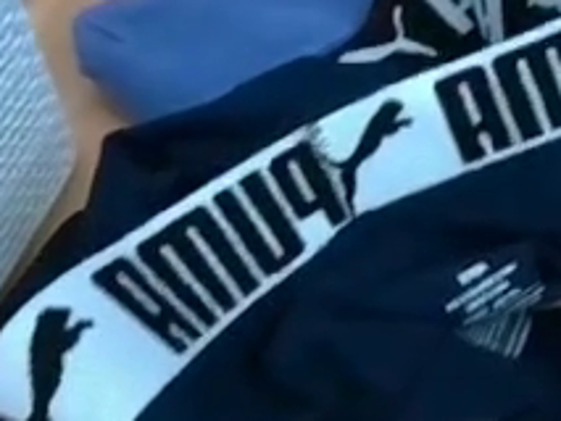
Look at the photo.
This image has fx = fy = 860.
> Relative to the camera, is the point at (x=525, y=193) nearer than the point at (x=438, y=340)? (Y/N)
N
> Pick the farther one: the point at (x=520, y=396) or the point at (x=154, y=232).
point at (x=154, y=232)
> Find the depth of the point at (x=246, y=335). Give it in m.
0.190
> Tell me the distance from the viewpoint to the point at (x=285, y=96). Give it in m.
0.247
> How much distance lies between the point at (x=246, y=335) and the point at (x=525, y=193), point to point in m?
0.086
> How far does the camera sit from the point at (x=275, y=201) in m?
0.219
